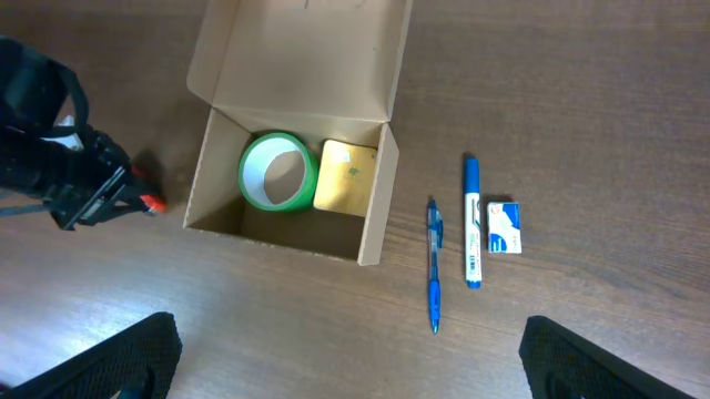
1. With the picture turned half a revolution, where would the blue pen @ x=435, y=221 lie relative to the gripper, left or right?
A. right
B. left
B
2. To shove the marker @ x=472, y=197 toward the middle of the image, which side of it do you press on, left or right?
A. left
B. right
B
